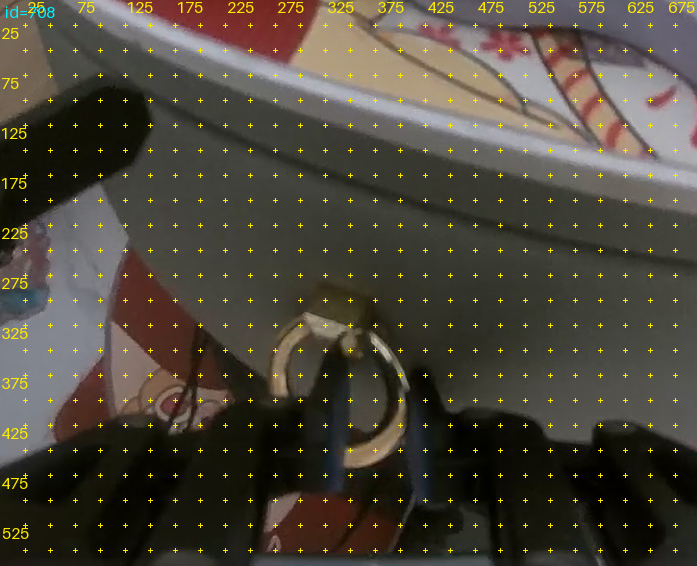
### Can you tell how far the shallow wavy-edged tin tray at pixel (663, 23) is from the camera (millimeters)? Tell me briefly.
96 mm from the camera.

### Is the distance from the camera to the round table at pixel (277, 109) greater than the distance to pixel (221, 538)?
yes

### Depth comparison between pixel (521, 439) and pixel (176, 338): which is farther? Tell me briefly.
Probably pixel (176, 338).

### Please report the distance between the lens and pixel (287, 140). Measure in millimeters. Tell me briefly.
113 mm.

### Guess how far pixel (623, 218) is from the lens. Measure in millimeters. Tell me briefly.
97 mm from the camera.

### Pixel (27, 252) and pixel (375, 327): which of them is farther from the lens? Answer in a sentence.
I think pixel (27, 252).

